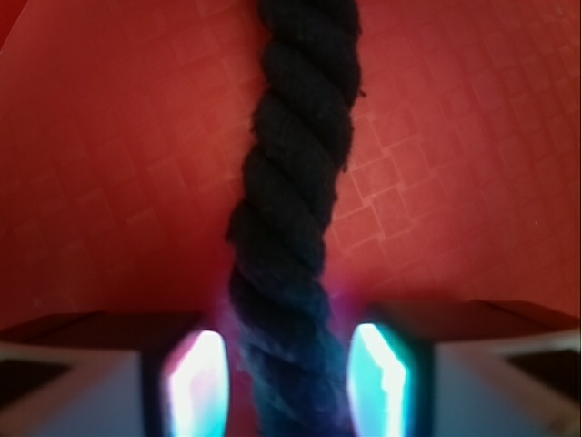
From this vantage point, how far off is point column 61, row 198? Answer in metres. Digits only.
0.074
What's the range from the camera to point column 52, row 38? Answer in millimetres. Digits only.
72
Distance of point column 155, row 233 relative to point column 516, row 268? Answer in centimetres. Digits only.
10.3
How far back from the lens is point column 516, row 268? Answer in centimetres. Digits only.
8.4
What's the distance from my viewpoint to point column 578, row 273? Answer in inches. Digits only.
3.4
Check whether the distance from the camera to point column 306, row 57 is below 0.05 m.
No.
